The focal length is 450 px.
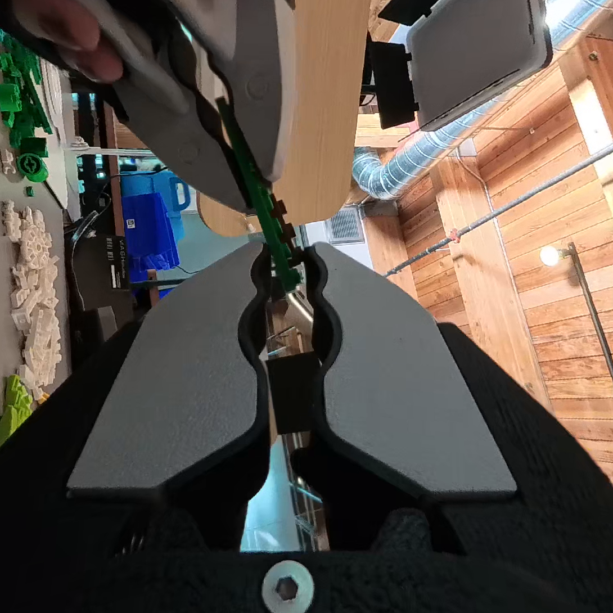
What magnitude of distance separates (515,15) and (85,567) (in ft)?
2.72

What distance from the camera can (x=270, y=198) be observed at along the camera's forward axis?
0.435 feet

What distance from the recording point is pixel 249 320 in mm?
96

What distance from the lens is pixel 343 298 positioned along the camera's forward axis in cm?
10.3

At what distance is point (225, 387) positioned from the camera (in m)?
0.08

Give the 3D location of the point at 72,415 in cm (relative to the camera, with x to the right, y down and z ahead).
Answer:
(-3.9, 1.8, 7.5)

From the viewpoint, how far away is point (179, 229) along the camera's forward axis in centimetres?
232.2

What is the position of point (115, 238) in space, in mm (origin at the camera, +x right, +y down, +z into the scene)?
(-268, -97, 617)

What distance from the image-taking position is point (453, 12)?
757 millimetres

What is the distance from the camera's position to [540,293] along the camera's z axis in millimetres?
3221

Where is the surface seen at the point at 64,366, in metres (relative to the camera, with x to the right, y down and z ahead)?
(-0.225, 0.053, 0.416)

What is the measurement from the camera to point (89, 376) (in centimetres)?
8.2

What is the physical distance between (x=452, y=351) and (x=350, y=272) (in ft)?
0.11

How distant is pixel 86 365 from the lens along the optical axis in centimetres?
8.5
